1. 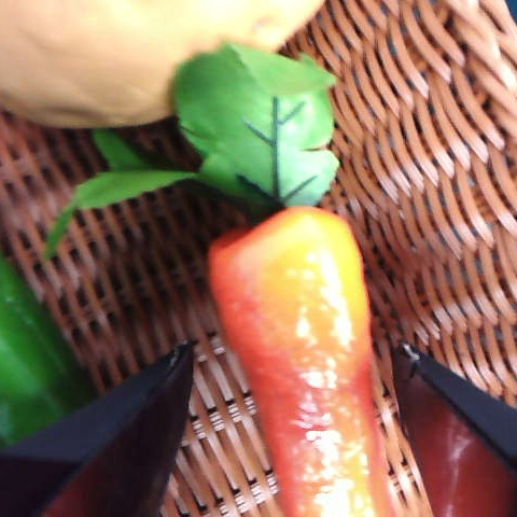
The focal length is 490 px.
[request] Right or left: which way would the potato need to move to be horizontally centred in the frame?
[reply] Right.
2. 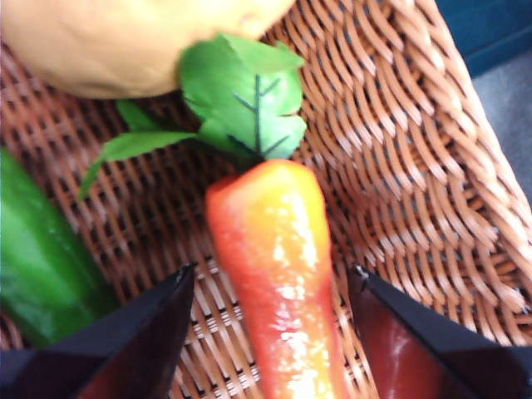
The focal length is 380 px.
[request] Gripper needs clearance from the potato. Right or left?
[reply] Right.
